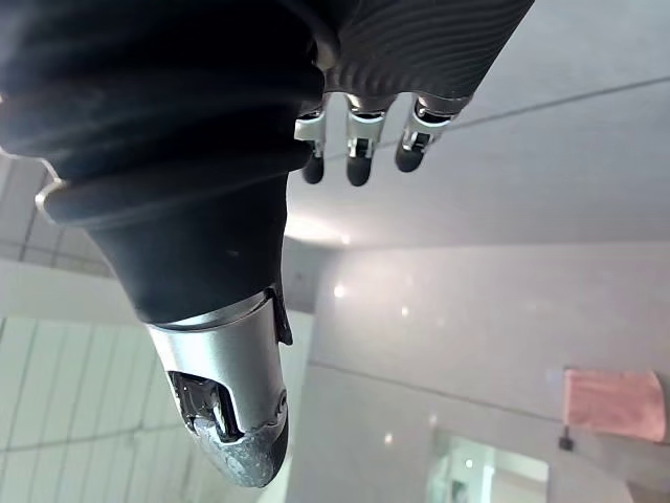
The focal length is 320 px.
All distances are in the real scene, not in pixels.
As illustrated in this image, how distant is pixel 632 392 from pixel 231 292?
1656 millimetres

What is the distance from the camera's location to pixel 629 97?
61.8 centimetres

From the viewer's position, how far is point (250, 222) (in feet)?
0.23

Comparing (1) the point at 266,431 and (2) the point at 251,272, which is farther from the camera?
(1) the point at 266,431

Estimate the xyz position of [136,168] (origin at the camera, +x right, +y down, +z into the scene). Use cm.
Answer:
(-3.1, -1.6, 5.2)

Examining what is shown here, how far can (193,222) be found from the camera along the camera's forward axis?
0.205 feet

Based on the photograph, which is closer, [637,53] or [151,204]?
[151,204]

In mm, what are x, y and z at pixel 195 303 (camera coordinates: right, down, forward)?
(-35, 11, 83)

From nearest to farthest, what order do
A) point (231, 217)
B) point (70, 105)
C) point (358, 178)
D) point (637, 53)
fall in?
point (70, 105)
point (231, 217)
point (358, 178)
point (637, 53)

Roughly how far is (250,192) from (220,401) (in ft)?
0.24

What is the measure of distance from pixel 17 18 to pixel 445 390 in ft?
5.33

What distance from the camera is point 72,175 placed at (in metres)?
0.05

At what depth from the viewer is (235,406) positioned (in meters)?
0.10

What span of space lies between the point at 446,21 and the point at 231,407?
14.1cm

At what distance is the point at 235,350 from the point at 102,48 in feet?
0.24

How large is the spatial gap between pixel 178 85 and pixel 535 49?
74.8cm

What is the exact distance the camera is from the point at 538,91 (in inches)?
25.94

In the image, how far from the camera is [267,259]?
7.7 centimetres

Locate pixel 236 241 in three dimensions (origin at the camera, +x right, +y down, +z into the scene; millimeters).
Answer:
(-20, -5, 69)

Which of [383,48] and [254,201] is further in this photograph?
[383,48]

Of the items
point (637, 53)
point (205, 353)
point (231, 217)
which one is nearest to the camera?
point (231, 217)

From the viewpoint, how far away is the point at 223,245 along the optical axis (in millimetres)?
68

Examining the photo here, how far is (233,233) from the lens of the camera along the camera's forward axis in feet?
0.22
